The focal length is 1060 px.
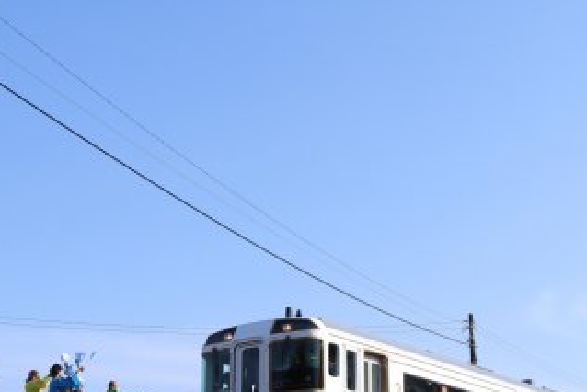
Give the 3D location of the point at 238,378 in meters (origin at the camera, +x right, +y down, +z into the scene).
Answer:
(-0.95, 3.14, 18.19)

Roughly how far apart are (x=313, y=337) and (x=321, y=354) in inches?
11.8

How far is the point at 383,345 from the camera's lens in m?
18.7

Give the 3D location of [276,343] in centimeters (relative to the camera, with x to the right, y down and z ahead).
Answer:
(-28, 249, 1780)

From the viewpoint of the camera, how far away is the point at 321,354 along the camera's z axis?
56.9ft

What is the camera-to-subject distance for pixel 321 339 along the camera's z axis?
17382mm

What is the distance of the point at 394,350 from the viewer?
18841 mm

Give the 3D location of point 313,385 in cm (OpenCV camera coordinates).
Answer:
(33, 309, 1714)

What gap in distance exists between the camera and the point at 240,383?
59.4 ft

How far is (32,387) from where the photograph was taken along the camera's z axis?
17394 millimetres

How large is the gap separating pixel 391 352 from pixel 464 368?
286 cm

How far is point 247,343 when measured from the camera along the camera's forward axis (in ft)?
59.8

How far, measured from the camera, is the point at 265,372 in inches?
700

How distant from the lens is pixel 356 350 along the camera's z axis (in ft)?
59.1
